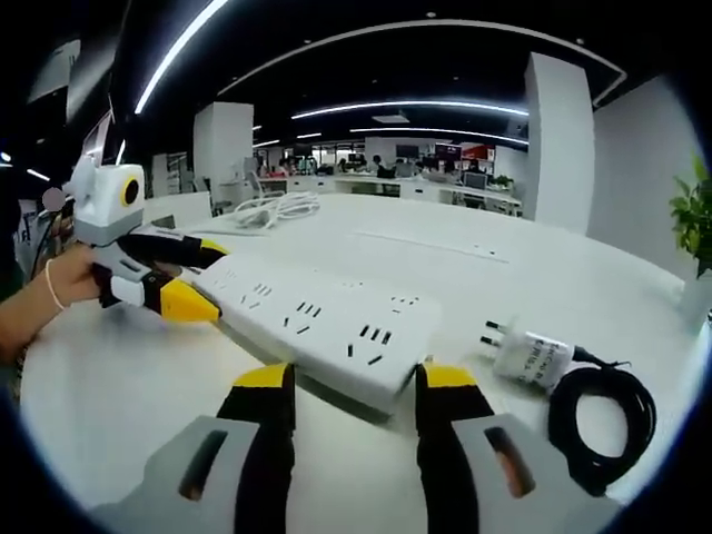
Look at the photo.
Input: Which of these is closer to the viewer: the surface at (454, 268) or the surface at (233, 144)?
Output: The surface at (454, 268) is closer to the camera.
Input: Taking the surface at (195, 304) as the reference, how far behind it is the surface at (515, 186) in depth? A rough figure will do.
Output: Roughly 365 cm farther from the camera.
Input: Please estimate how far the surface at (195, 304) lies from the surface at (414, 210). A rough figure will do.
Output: 62 cm
